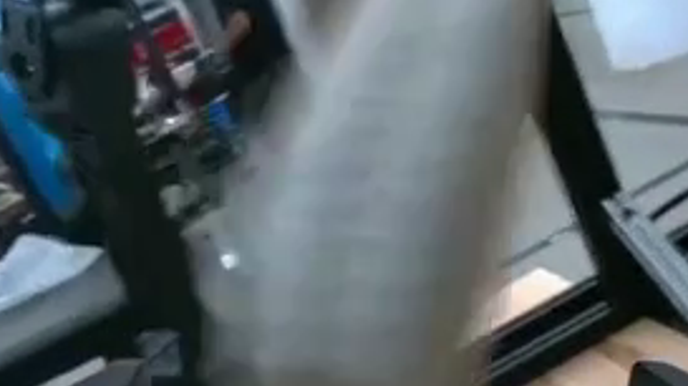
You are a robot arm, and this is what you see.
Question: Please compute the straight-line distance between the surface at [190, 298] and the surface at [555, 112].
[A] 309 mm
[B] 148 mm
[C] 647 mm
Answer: [A]

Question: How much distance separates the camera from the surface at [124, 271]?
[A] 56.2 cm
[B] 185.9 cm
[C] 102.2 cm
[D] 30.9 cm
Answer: [A]

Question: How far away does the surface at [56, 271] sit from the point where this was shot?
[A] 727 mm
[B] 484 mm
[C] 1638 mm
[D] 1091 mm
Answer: [D]

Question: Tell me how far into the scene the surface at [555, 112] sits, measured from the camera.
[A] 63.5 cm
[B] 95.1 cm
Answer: [A]

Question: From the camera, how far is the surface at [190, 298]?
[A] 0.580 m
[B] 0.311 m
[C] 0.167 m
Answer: [A]

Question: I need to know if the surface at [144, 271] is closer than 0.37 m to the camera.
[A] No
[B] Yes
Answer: [A]

